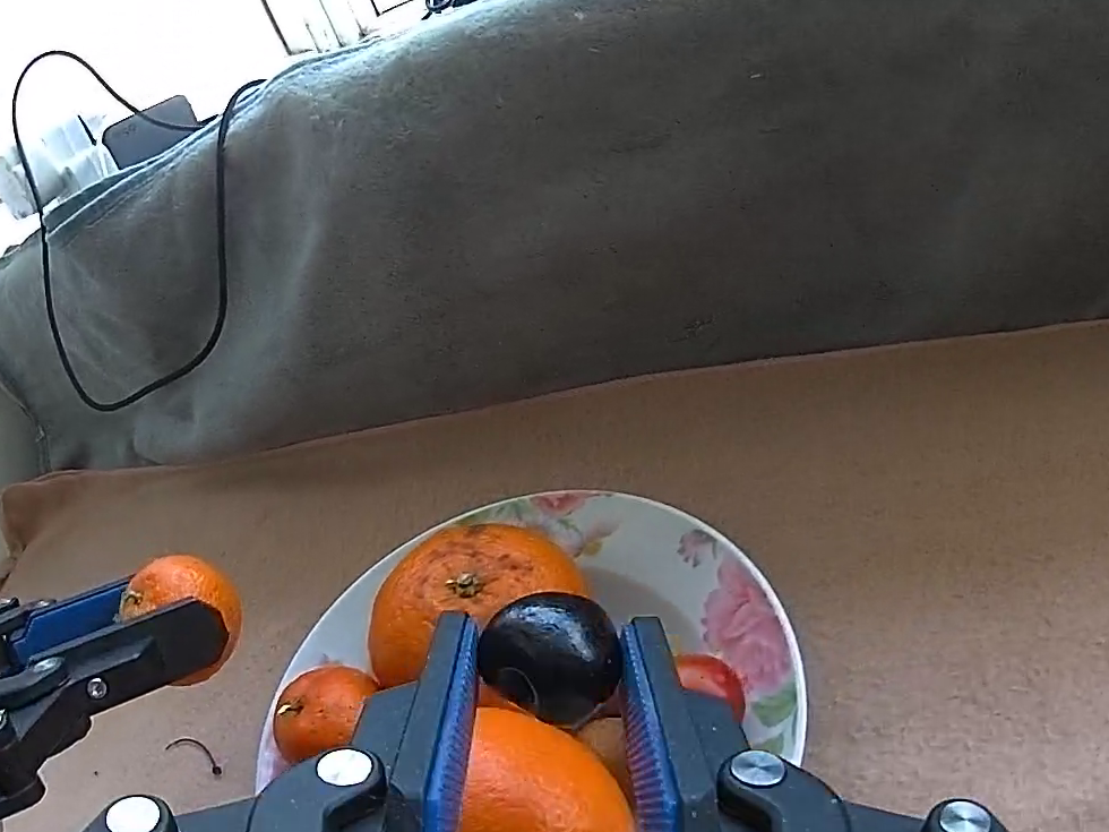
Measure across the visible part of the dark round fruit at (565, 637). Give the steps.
True span ≈ 2.2 cm
Opposite edges: (522, 707), (589, 599)
Apparent span = √((589 − 522)² + (707 − 599)²) = 127 px
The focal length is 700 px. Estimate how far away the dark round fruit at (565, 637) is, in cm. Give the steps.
Distance = focal length × true span ÷ apparent span = 700 × 2.2 ÷ 127 = 12.1 cm
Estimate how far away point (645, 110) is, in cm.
22.3
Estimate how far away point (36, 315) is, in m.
0.384
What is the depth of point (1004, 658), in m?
0.175
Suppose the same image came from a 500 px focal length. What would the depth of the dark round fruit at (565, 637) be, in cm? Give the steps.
Distance = focal length × true span ÷ apparent span = 500 × 2.2 ÷ 127 = 8.7 cm
